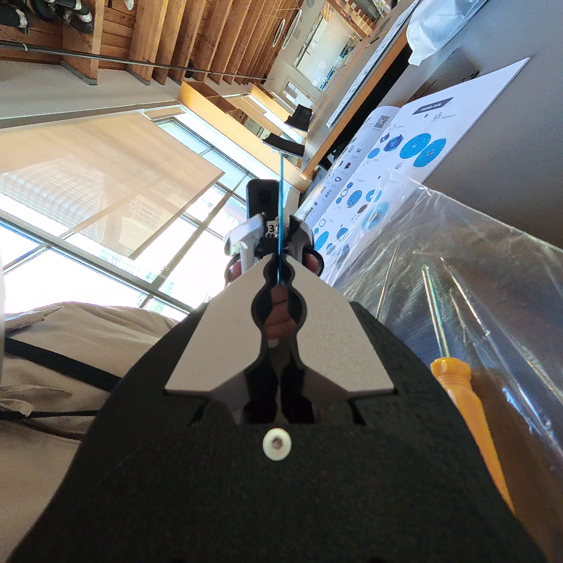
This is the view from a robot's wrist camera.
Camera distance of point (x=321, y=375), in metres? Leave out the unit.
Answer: 0.07
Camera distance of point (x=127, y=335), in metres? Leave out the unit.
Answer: 0.33
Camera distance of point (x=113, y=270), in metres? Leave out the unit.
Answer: 1.90
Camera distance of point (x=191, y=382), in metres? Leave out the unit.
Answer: 0.07
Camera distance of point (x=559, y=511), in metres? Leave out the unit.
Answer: 0.08
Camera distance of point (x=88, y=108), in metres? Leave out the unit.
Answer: 2.58
